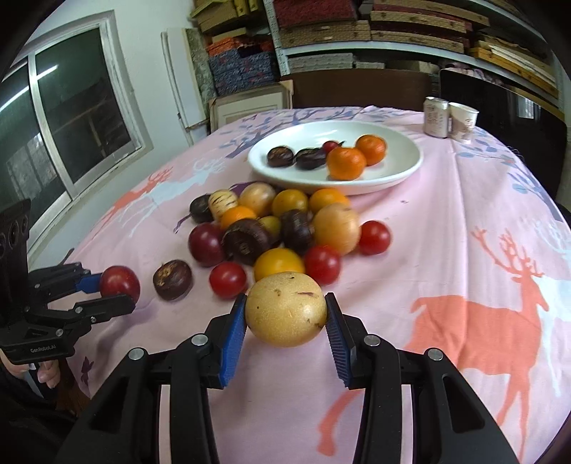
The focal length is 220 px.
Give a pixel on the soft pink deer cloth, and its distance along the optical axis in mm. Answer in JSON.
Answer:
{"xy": [463, 232], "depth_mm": 169}

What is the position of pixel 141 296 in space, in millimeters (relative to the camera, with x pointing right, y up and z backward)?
(-152, -55, -189)

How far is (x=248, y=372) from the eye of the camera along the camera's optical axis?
0.122m

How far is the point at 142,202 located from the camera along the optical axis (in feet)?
1.131

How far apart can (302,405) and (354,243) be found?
125 mm

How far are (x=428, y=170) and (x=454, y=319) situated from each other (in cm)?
24.0

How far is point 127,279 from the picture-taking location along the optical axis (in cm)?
14.1

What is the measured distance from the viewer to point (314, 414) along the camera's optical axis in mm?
95

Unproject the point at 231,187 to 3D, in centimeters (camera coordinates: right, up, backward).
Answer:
(-8.3, 8.3, -31.6)

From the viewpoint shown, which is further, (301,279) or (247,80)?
(247,80)

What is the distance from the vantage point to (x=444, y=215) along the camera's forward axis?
0.193 m

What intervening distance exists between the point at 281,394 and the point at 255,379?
0.064 ft

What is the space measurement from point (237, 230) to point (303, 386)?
0.420 feet

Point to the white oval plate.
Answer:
(392,171)

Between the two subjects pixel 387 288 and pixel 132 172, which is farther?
pixel 132 172

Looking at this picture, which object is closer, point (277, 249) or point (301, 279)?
point (301, 279)

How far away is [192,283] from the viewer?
19.4 centimetres

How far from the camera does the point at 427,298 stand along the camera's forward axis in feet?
0.440

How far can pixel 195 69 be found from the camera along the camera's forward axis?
3.707ft
